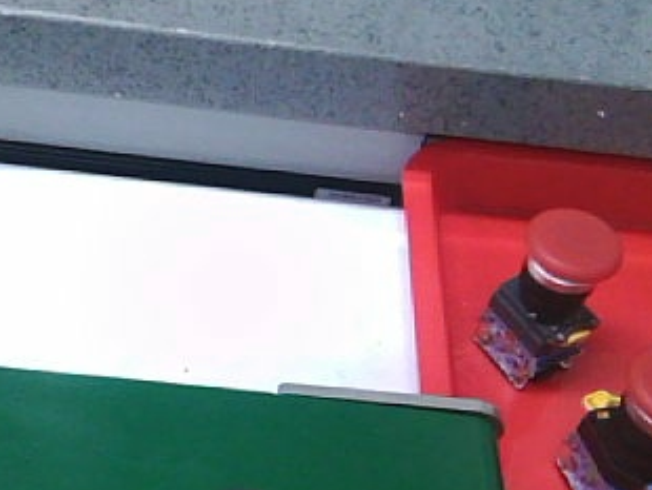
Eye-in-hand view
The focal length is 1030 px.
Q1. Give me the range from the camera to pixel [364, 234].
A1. Approximately 521 mm

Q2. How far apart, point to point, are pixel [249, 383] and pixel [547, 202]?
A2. Approximately 183 mm

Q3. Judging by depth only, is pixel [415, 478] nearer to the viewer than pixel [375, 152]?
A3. Yep

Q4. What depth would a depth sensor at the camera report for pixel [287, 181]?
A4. Approximately 536 mm

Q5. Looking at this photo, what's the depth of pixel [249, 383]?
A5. Approximately 446 mm

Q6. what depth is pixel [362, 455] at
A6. Approximately 346 mm

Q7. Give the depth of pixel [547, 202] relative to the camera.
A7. Approximately 527 mm

